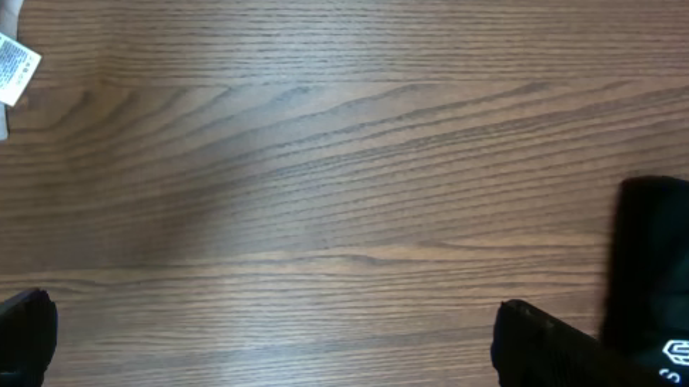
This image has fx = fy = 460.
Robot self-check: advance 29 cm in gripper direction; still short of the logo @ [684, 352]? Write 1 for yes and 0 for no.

0

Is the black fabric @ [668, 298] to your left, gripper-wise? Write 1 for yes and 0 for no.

0

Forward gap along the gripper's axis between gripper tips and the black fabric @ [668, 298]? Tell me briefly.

Approximately 18.5 cm.

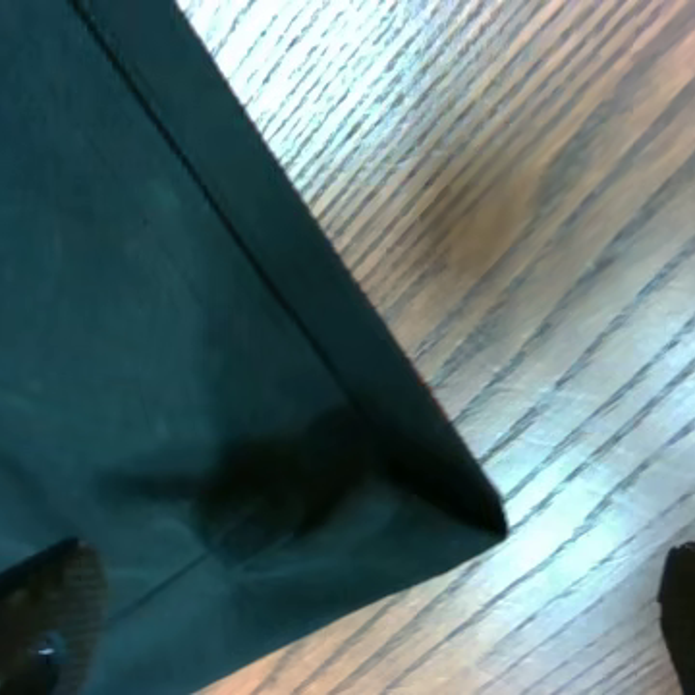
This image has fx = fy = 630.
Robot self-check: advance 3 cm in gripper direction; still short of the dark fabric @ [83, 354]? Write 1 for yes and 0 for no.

1

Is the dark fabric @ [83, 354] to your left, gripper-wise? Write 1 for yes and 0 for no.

1

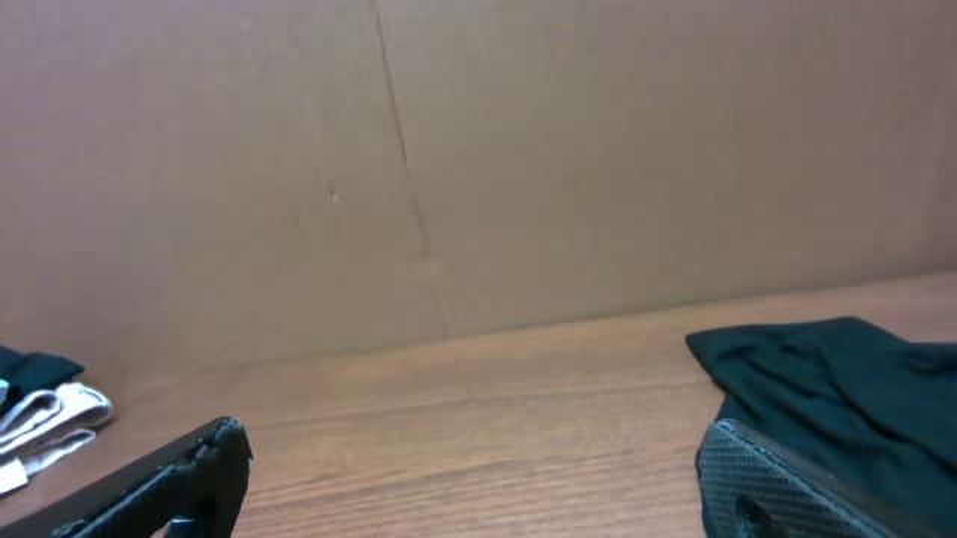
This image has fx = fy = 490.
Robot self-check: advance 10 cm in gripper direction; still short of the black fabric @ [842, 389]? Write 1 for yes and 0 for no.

1

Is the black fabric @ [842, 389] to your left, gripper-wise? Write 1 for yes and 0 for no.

0

